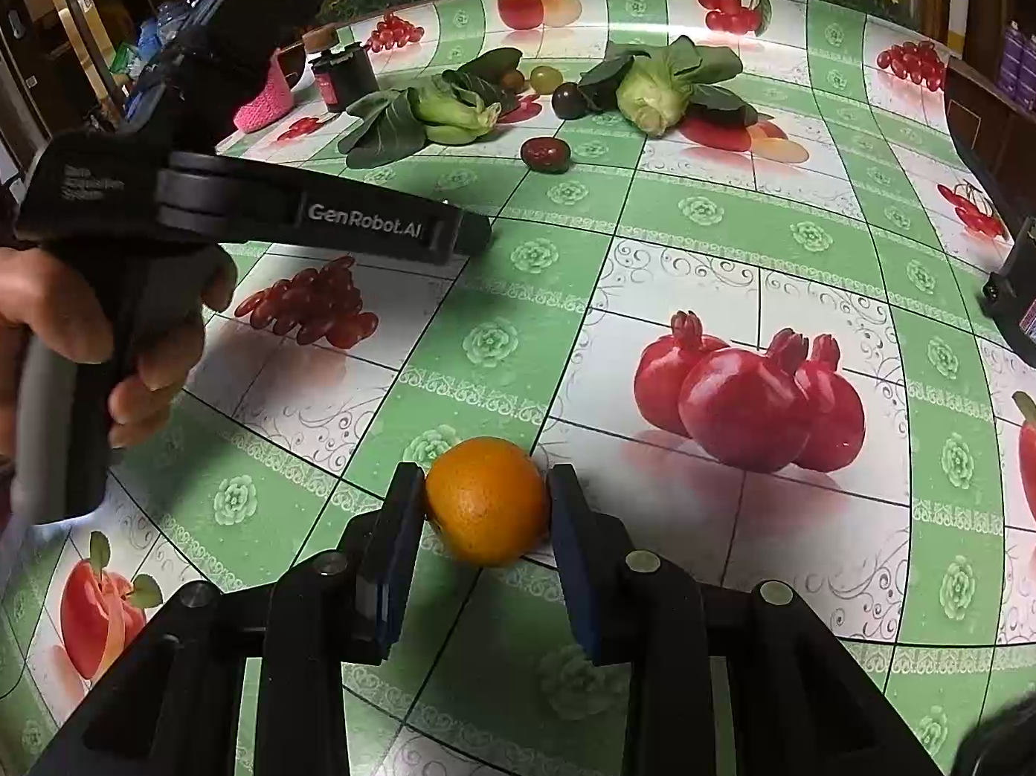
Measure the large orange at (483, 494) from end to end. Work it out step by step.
Physical span ≈ 3.3 cm
Endpoints: (453, 445), (521, 555)
Span in pixels = sqrt((521 - 453)^2 + (555 - 445)^2) = 129 px
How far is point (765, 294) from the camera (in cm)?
15.9
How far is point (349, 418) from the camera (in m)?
0.163
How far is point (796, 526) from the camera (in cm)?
10.6
